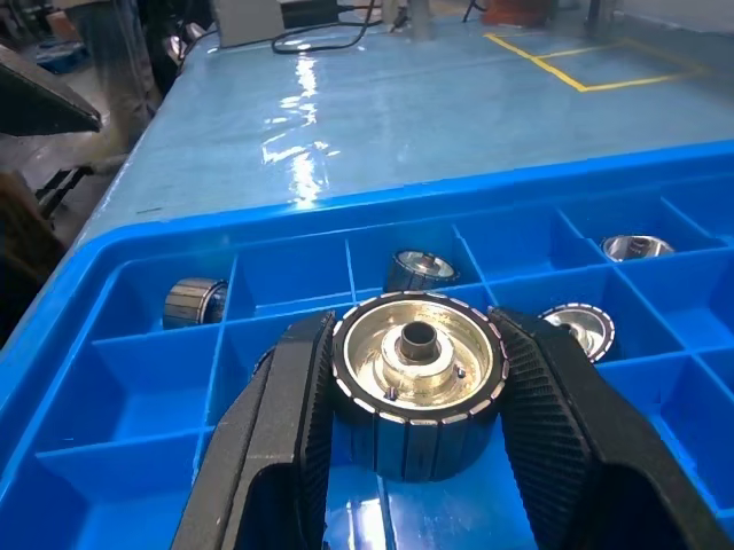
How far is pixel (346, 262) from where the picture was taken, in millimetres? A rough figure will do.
213
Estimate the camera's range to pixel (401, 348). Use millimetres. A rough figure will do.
85
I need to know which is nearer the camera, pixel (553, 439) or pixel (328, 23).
pixel (553, 439)
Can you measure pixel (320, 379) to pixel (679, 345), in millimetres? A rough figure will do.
142
